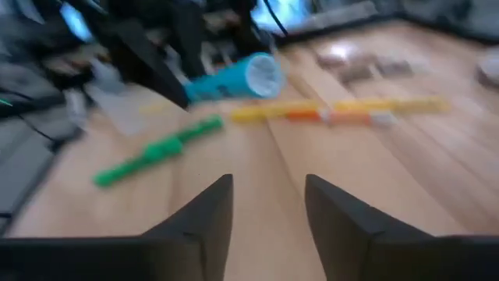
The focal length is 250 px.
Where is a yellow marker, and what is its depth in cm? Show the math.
Position in the image: (257, 112)
Edges: (231, 115), (318, 106)
Size in the image = sqrt((318 - 231)**2 + (115 - 106)**2) = 87 px
Real size ~ 13.0 cm
Depth = focal length * real size / size in the image = 250 * 13.0 / 87 = 37.4 cm
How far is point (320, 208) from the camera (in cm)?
8.9
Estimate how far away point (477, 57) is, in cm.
39.4
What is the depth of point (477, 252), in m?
0.036
